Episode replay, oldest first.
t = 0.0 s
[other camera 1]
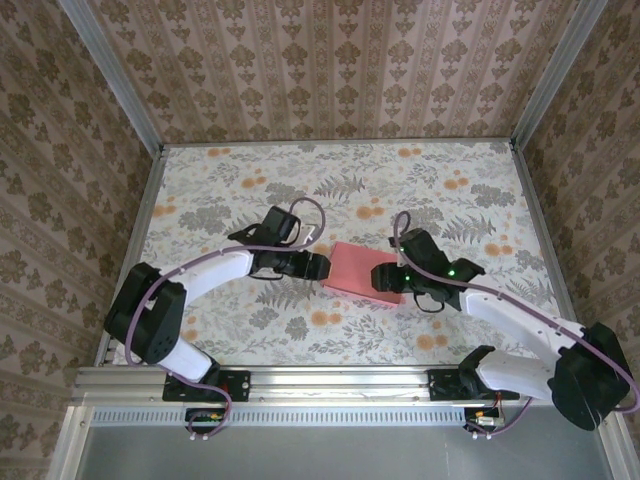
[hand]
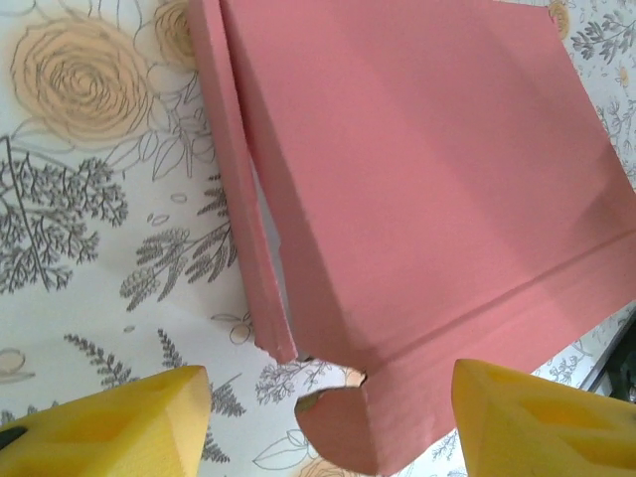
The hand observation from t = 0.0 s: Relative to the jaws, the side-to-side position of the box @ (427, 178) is 1.4 inches to the right.
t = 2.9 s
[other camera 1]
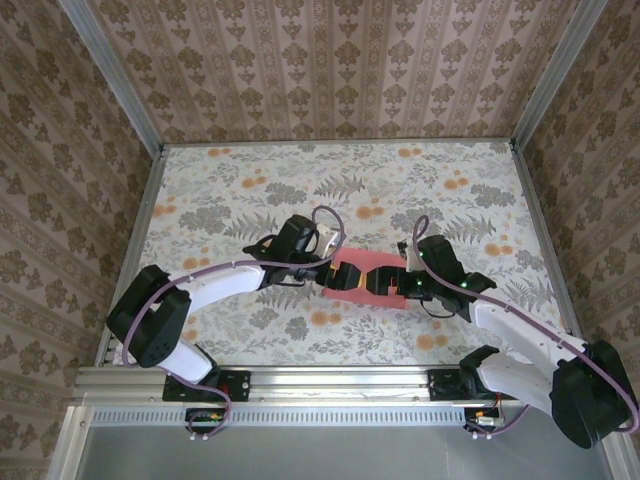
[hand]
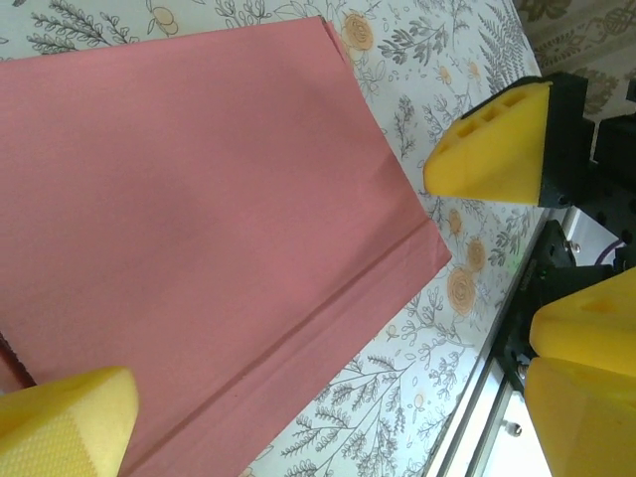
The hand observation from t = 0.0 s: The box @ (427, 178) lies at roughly 5.4 inches from the camera.
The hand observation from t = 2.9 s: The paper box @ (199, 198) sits 4.0 inches from the gripper's fingertips.
